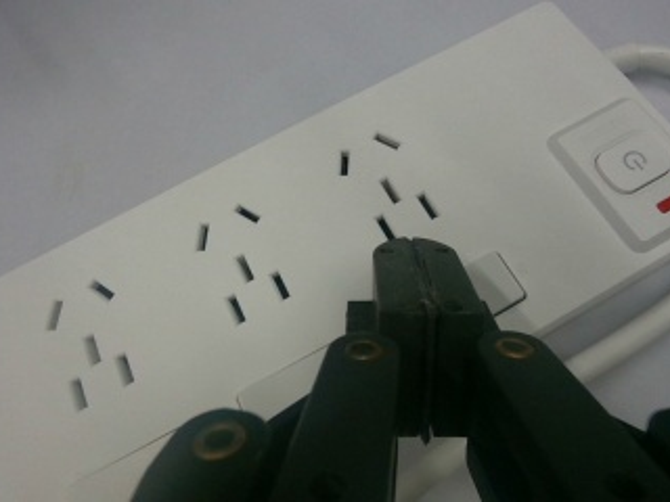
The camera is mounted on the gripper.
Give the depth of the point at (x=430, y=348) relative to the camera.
7.7 cm

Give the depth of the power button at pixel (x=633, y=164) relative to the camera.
11.1 cm

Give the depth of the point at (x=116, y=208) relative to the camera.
16.6 cm

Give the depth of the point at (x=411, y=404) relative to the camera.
7.8 cm

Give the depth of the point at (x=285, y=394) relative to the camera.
11.0 cm

